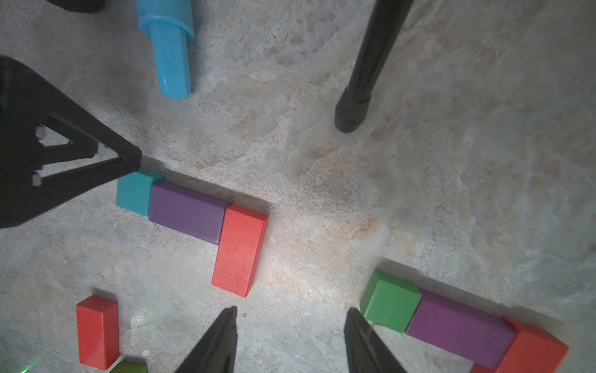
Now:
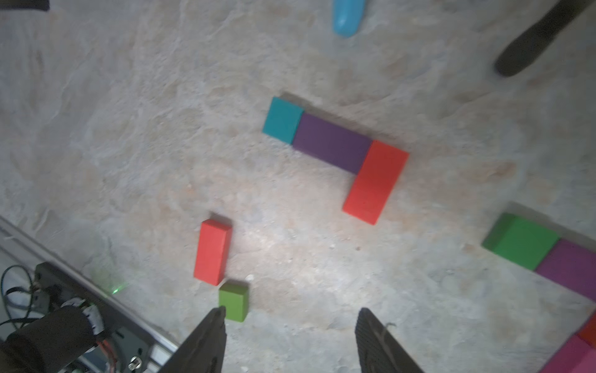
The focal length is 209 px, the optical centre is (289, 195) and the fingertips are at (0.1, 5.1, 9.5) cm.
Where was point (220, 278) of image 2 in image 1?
[111, 359]
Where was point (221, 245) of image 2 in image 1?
[101, 325]
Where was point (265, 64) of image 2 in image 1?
[115, 128]
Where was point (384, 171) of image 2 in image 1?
[245, 238]
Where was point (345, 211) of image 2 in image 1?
[215, 283]
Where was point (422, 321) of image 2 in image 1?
out of view
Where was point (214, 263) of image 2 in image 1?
[99, 345]
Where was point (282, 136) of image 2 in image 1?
[137, 209]
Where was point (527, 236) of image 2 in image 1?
[391, 298]
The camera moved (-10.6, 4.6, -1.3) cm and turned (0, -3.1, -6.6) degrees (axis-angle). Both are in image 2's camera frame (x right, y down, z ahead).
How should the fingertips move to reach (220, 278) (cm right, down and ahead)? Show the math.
Same point in image 1: (111, 359)
Lens distortion: small
Corrected for the turn = (111, 359) rotated by (0, 3.1, 6.6) degrees = (113, 332)
Parallax in x = 113 - 220 = -107 px
Pixels from centre = 113 - 289 = -176 px
Depth = (focal length · move right - pixels from centre · move ahead) / parallax = (209 · (-10.6) - (-176) · (-1.3)) / (-107) = (-2215.4 - 228.8) / (-107) = -2444.2 / (-107) = 22.8 cm
Right of the camera ≈ -7.5 cm
Down from the camera ≈ 8.5 cm
From the fingertips = (right, down, depth) - fingertips = (-7.5, 8.5, 22.8) - (0.1, 5.1, 9.5) = (-7.6, 3.4, 13.3) cm
Is that point where the fingertips would close? no
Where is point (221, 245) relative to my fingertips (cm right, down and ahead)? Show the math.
Same point in image 1: (101, 325)
Lens distortion: small
Corrected for the turn = (101, 325) rotated by (0, 3.1, 6.6) degrees = (108, 298)
Parallax in x = 108 - 221 = -113 px
Pixels from centre = 108 - 289 = -181 px
Depth = (focal length · move right - pixels from centre · move ahead) / parallax = (209 · (-10.6) - (-181) · (-1.3)) / (-113) = (-2215.4 - 235.3) / (-113) = -2450.7 / (-113) = 21.7 cm
Right of the camera ≈ -7.1 cm
Down from the camera ≈ 4.8 cm
From the fingertips = (right, down, depth) - fingertips = (-7.1, 4.8, 21.7) - (0.1, 5.1, 9.5) = (-7.2, -0.3, 12.2) cm
Is that point where the fingertips would close? no
